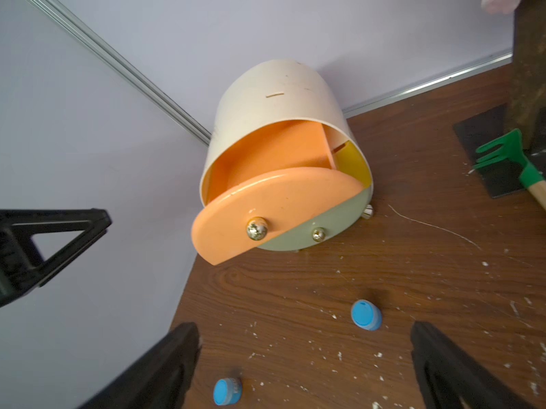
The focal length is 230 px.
distance from camera to the surface at x=119, y=193	61.5 cm
measured depth of the surface at x=91, y=336	54.3 cm
less depth (the surface at x=277, y=55 vs the surface at x=432, y=150)	the surface at x=432, y=150
the surface at x=301, y=343 camera range	37.6 cm
